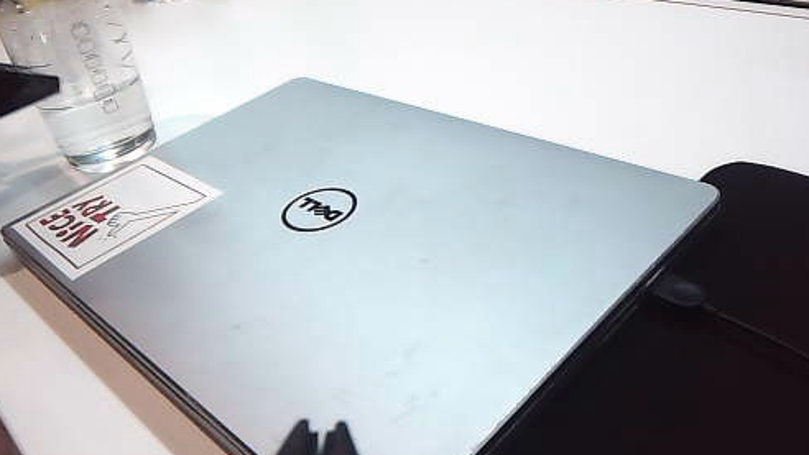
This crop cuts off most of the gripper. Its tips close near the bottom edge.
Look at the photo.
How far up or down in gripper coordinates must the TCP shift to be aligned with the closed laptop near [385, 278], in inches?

5in down

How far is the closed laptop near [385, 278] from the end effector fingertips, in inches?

9in

